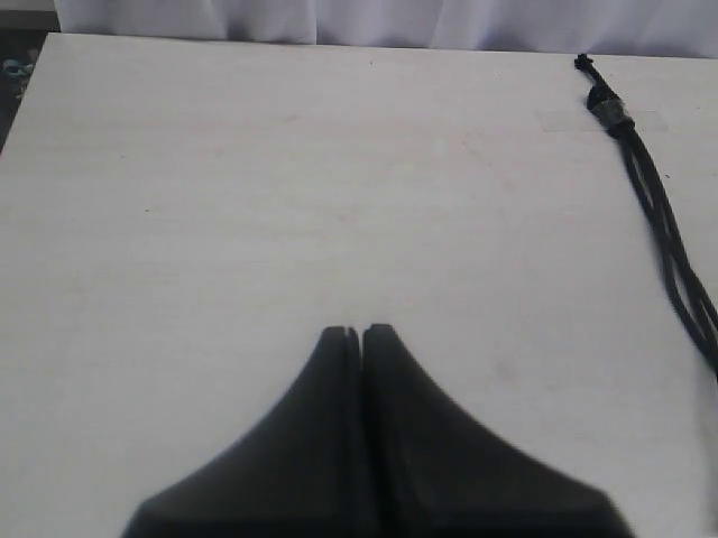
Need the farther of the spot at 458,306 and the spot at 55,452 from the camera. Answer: Of the spot at 458,306 and the spot at 55,452, the camera is farther from the spot at 458,306.
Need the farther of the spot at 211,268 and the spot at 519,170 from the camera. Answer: Of the spot at 211,268 and the spot at 519,170, the camera is farther from the spot at 519,170.
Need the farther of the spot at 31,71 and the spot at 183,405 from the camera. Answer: Of the spot at 31,71 and the spot at 183,405, the camera is farther from the spot at 31,71.
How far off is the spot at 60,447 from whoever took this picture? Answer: The image puts the spot at 60,447 at a depth of 13.6 inches.
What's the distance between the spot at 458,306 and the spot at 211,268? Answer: In the real scene, the spot at 458,306 and the spot at 211,268 are separated by 7.8 inches, point to point.
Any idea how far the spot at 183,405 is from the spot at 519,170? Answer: The spot at 519,170 lies at a distance from the spot at 183,405 of about 14.3 inches.
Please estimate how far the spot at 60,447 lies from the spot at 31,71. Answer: The actual distance between the spot at 60,447 and the spot at 31,71 is close to 16.7 inches.
